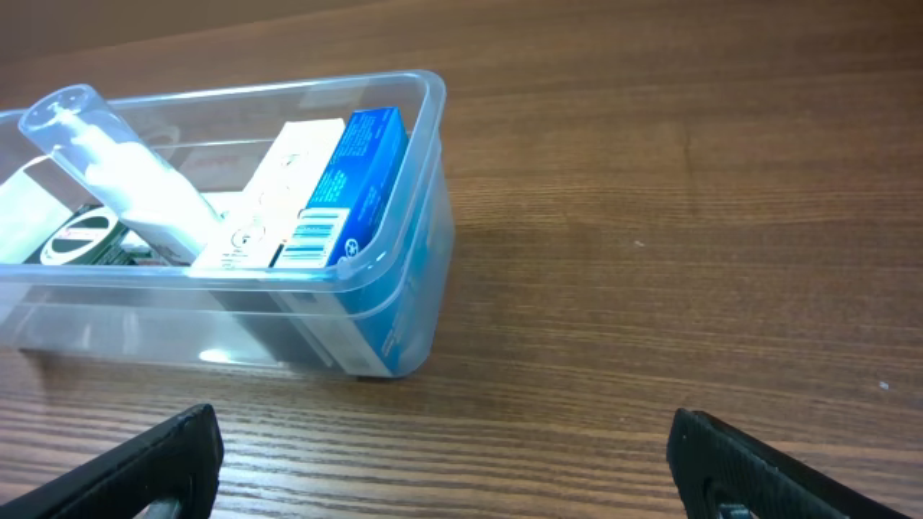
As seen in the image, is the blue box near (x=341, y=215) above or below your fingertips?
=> above
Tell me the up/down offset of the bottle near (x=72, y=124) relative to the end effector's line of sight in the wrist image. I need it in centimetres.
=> 4.3 cm up
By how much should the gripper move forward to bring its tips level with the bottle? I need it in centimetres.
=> about 11.7 cm
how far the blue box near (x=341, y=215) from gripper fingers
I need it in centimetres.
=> about 12.5 cm
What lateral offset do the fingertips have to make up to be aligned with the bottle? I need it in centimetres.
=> 15.4 cm to the left
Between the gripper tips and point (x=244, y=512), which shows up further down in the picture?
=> point (x=244, y=512)
